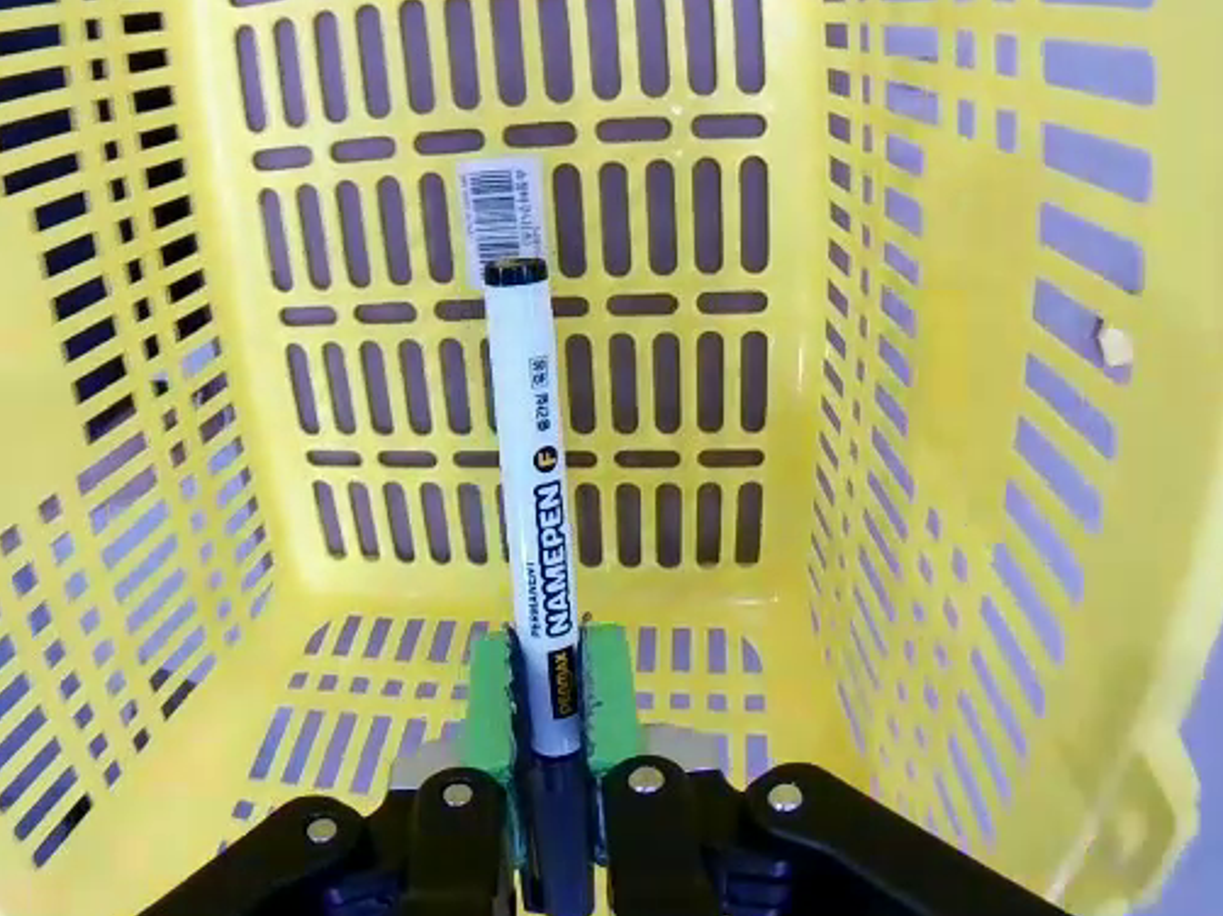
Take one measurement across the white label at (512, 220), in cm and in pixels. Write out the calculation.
Real size ≈ 2.4 cm
Opposite edges: (466, 226), (541, 218)
Apparent size = √((541 - 466)² + (226 - 218)²) = 75 px
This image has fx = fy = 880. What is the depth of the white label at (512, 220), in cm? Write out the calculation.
Depth = focal length × real size / apparent size = 880 × 2.4 / 75 = 28.2 cm
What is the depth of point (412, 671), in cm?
31.2
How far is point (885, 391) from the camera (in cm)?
20.6
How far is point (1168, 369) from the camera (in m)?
0.09
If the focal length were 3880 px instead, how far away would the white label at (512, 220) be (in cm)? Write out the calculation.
Depth = focal length × real size / apparent size = 3880 × 2.4 / 75 = 124.2 cm
